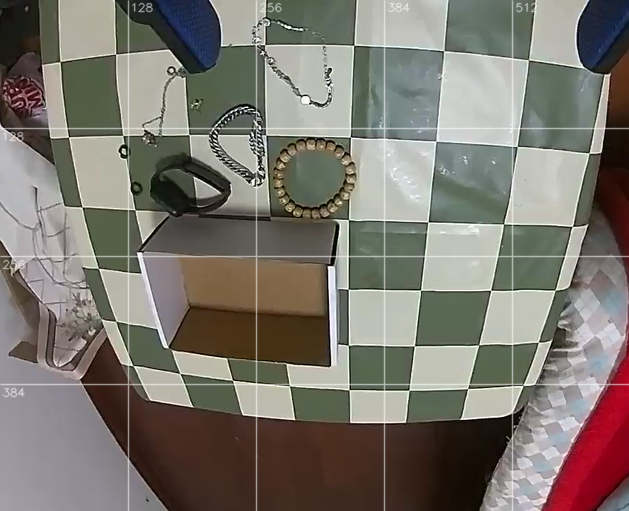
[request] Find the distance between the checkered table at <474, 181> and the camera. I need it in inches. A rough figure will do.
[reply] 15
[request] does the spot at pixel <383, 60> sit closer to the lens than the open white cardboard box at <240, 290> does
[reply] Yes.
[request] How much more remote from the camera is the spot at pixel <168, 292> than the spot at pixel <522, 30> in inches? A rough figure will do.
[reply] 6
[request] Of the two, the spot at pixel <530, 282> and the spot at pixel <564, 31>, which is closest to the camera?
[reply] spot at pixel <564, 31>
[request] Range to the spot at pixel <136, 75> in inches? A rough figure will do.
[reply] 14
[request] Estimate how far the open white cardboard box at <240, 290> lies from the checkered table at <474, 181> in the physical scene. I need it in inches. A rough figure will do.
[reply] 11
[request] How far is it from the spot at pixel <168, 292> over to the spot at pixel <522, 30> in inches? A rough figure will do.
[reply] 17
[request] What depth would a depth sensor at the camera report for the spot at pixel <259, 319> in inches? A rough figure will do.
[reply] 19
